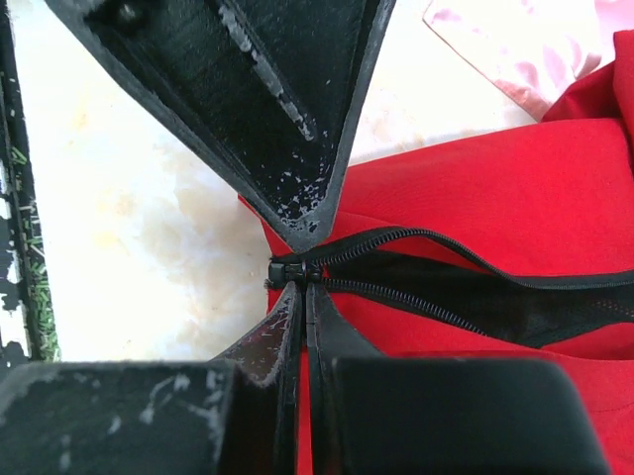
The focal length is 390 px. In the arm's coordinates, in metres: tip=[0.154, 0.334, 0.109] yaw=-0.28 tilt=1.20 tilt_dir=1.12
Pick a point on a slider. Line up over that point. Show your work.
Slider: at (296, 270)
Going straight down, the gripper lands at: (246, 316)
Gap right in the picture ≈ -0.005 m (as if seen from straight overhead; perspective puts the point's pixel right of the landing spot)
Gap up in the picture ≈ 0.008 m
Picture right, in the arm's axes = (cos(yaw), sin(yaw)) = (cos(-0.28), sin(-0.28)) = (0.961, -0.276)
Picture up, in the arm's axes = (-sin(yaw), cos(yaw)) = (0.276, 0.961)
Move = gap right × picture right + gap up × picture up = -0.005 × (0.961, -0.276) + 0.008 × (0.276, 0.961) = (-0.003, 0.009) m
Goal = tip + move = (0.154, 0.334) + (-0.003, 0.009) = (0.151, 0.343) m
Distance to move = √((-0.003)² + 0.009²) = 0.009 m
Already lined up (within 0.02 m)? 0.009 < 0.02, so yes
